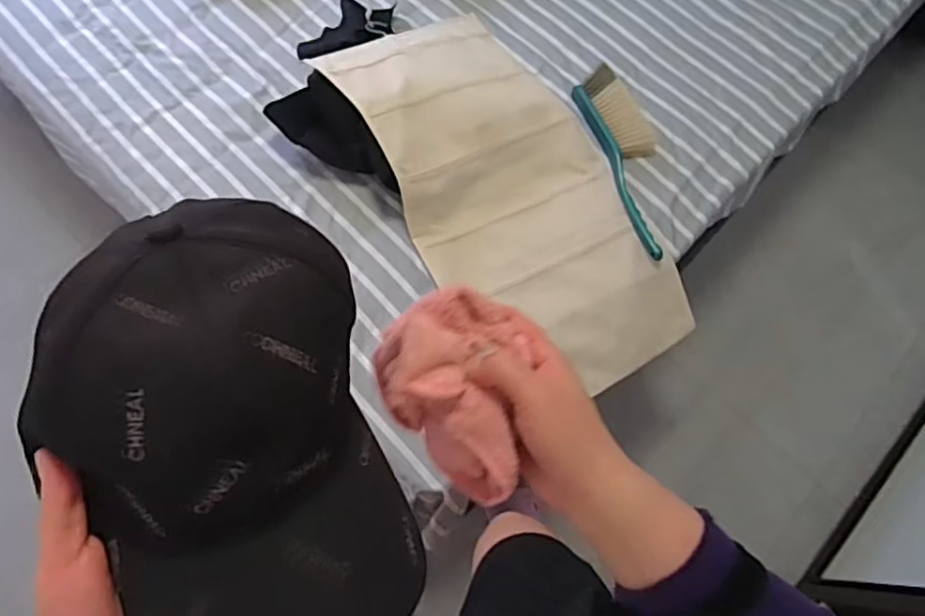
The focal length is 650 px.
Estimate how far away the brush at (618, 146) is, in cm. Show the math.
Edges: (579, 84), (662, 260)
True size across the line of sight ≈ 34.2 cm
Apparent size = sqrt((662 - 579)^2 + (260 - 84)^2) = 195 px
Depth = focal length * true size / apparent size = 650 * 34.2 / 195 = 114.0 cm
